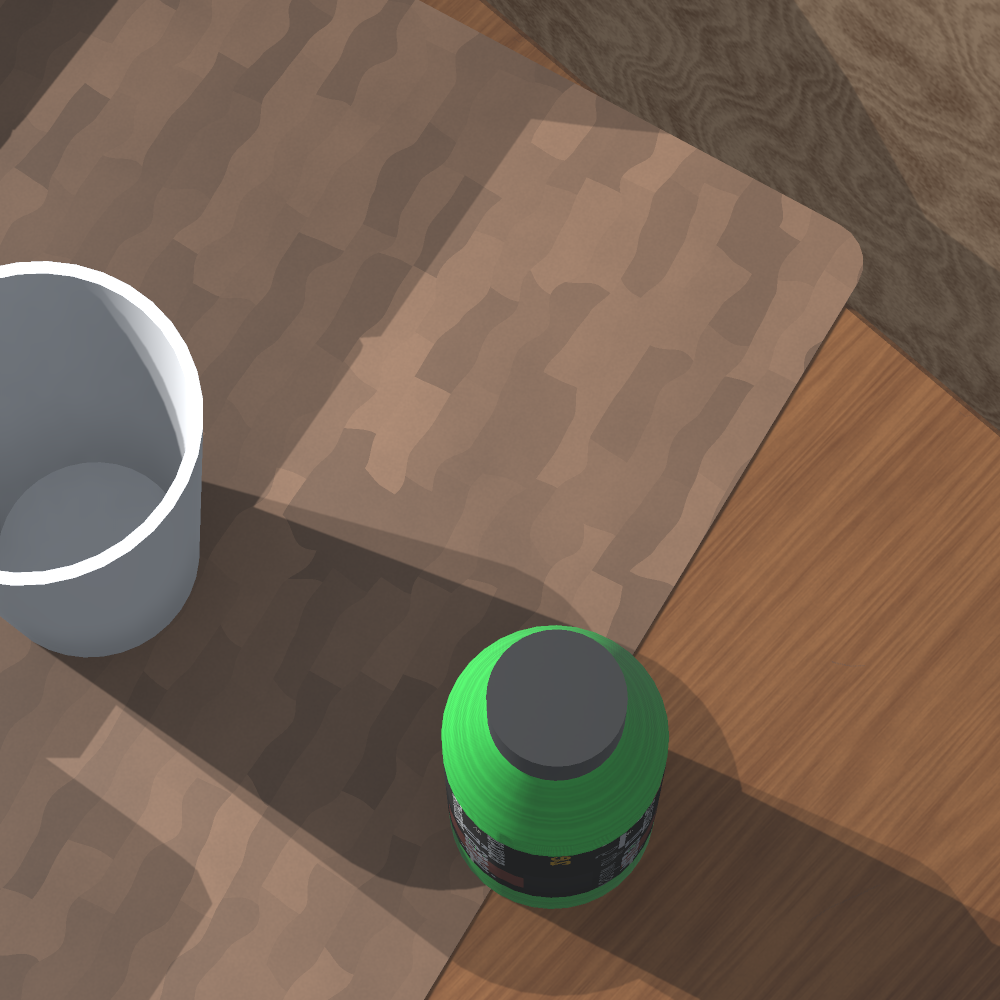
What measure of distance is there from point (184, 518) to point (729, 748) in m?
0.153

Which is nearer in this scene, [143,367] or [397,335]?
[143,367]

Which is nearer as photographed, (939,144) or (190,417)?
(190,417)

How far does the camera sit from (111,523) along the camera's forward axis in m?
0.724

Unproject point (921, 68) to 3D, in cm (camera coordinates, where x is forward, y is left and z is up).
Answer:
(120.2, -17.8, 18.2)

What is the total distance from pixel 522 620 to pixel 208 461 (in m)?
0.091

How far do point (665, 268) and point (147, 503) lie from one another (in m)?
0.149

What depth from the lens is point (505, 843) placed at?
635mm

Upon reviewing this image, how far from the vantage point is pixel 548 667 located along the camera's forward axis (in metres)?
0.605

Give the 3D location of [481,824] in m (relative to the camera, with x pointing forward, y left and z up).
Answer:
(0.632, 0.004, -0.072)

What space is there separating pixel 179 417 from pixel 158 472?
0.057m

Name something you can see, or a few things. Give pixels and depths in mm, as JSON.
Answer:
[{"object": "bottle", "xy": [553, 764], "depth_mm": 599}]

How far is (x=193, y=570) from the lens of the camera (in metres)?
0.709

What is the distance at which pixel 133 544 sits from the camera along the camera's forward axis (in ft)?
2.040

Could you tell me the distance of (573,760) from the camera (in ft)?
1.965

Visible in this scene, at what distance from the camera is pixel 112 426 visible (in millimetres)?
709

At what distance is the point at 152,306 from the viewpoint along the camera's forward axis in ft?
2.099
